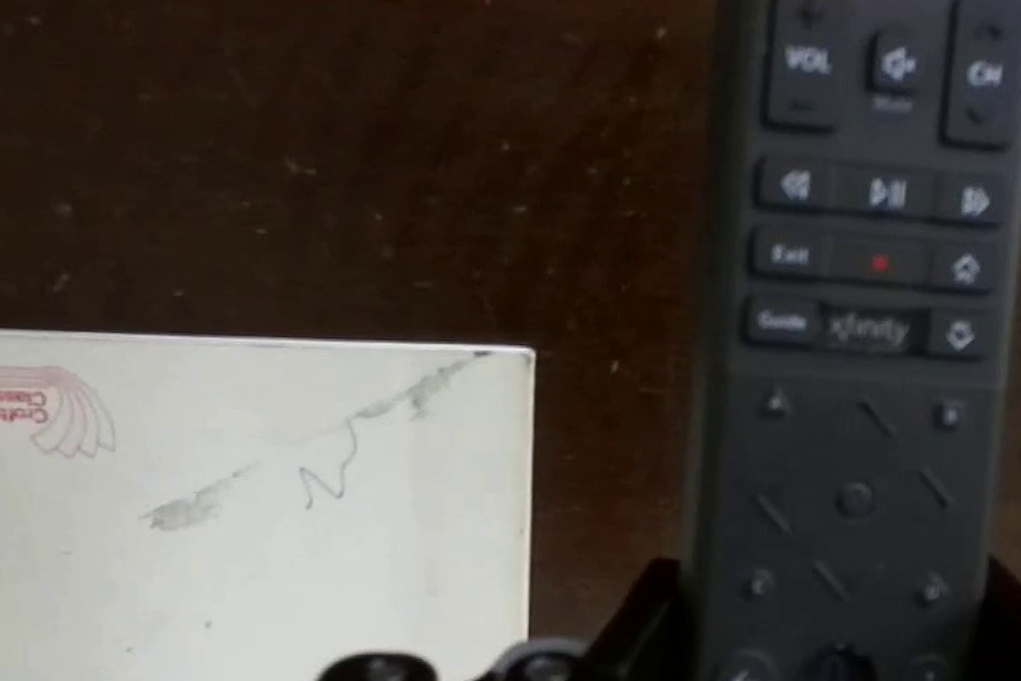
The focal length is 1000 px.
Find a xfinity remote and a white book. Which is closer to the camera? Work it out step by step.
Xfinity remote: at (872, 99), depth ≈ 13.3 cm
White book: at (231, 507), depth ≈ 22.3 cm
Compare the depths: 13.3 < 22.3
Answer: xfinity remote
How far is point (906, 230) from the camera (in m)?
0.136
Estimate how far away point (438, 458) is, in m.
0.228
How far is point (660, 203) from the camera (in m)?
0.221
